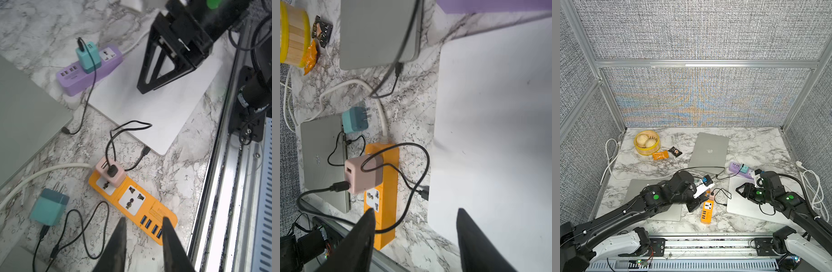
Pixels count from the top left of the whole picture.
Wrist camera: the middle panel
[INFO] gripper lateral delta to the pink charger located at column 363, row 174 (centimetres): left: 7.2
